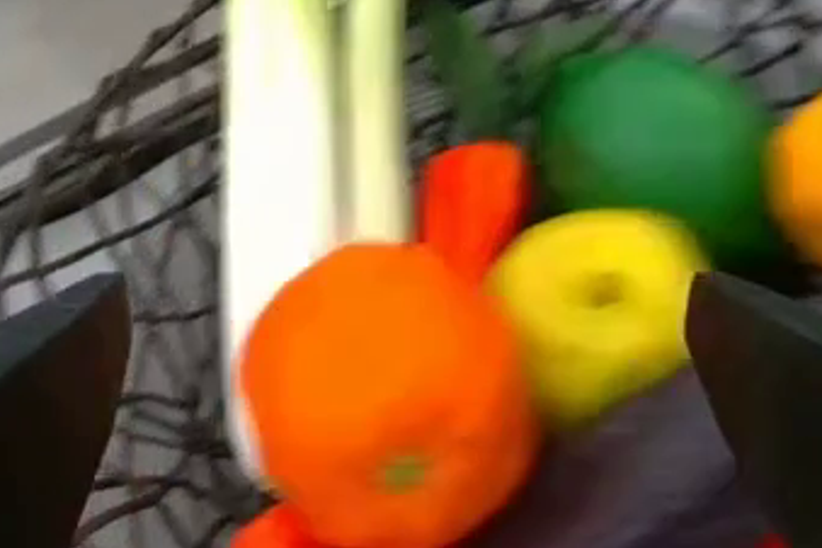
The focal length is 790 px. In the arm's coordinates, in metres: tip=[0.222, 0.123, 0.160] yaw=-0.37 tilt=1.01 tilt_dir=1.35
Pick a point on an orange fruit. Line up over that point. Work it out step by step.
Orange fruit: at (386, 394)
Spot straight below the gripper: (460, 457)
Error right in the image ≈ -0.013 m
Error up in the image ≈ 0.010 m
Image right, in the arm's axes = (cos(yaw), sin(yaw)) = (cos(-0.37), sin(-0.37)) = (0.932, -0.362)
Image up, in the arm's axes = (-sin(yaw), cos(yaw)) = (0.362, 0.932)
Move = error right × image right + error up × image up = -0.013 × (0.932, -0.362) + 0.010 × (0.362, 0.932) = (-0.008, 0.014) m
Target = tip + move = (0.222, 0.123) + (-0.008, 0.014) = (0.214, 0.137) m
Length of the move = √((-0.008)² + 0.014²) = 0.016 m
Lined up already (within 0.02 m)? 0.016 < 0.02, so yes
